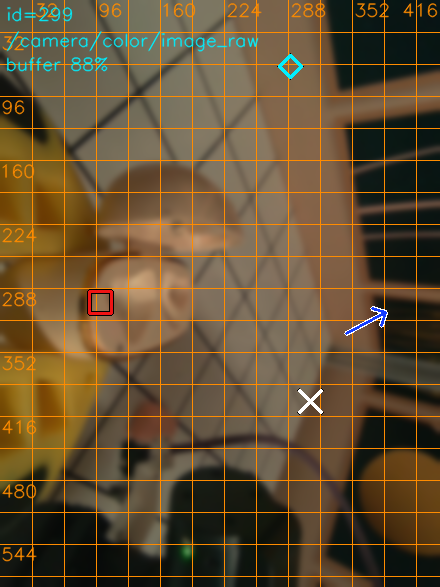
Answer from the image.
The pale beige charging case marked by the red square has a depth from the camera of 0.065 meters.
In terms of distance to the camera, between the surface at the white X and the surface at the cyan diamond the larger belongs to the surface at the white X.
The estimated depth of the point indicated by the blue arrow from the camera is 0.728 meters.
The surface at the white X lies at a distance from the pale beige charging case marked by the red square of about 0.881 meters.
